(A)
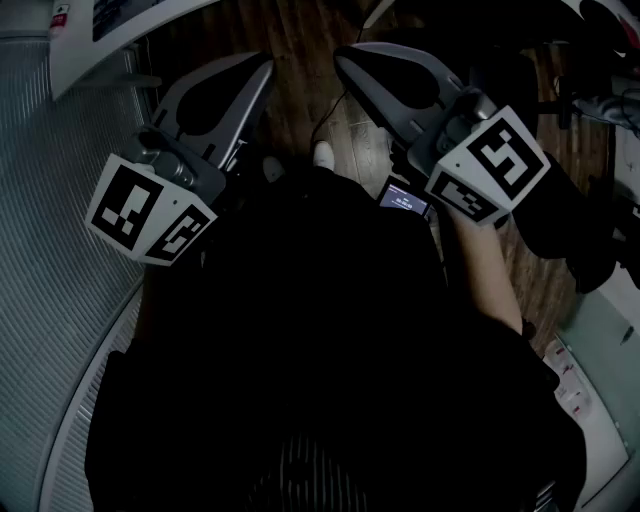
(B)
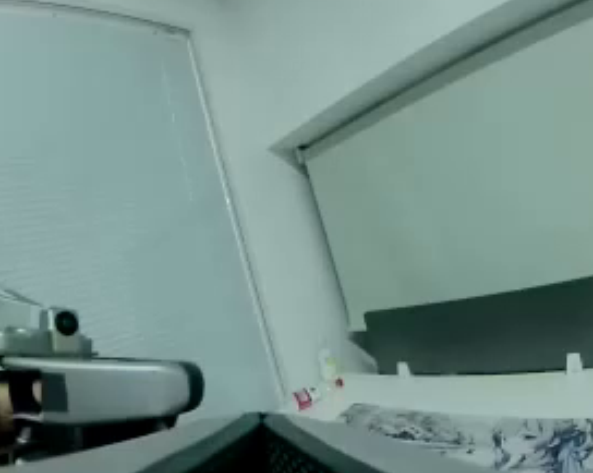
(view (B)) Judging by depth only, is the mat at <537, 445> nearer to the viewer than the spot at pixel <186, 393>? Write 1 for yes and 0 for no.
0
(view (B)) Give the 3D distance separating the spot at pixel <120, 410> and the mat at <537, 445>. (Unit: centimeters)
77.1 centimetres
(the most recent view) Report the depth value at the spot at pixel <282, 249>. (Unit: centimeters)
131.9 centimetres
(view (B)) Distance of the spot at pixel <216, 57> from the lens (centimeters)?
134.8 centimetres
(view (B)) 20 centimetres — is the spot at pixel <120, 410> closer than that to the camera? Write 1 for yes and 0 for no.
1
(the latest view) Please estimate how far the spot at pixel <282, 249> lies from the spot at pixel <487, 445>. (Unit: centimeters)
96.0 centimetres
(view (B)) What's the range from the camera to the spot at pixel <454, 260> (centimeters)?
108.8 centimetres
